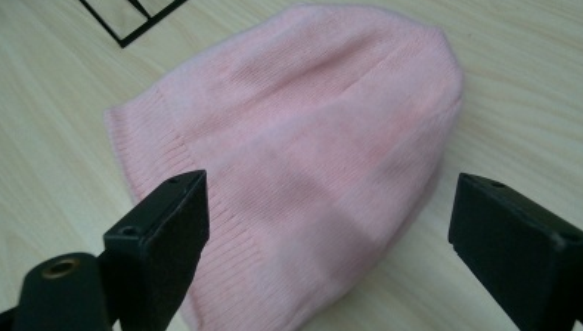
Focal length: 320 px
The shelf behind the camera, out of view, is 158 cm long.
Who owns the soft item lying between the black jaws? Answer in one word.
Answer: Unknown
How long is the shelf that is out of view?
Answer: 158 cm
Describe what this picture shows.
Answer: A pink knitted hat lies on a light wood-grain surface between the black jaws of a gripper.
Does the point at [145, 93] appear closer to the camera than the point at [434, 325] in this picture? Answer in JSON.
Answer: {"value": false}
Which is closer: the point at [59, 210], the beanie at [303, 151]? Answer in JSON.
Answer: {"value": "beanie at [303, 151]"}
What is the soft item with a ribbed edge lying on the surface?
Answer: It looks like a knitted beanie.
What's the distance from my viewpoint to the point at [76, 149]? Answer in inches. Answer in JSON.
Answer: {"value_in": 9.7}
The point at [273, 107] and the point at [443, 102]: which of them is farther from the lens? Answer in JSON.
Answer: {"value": "point at [273, 107]"}
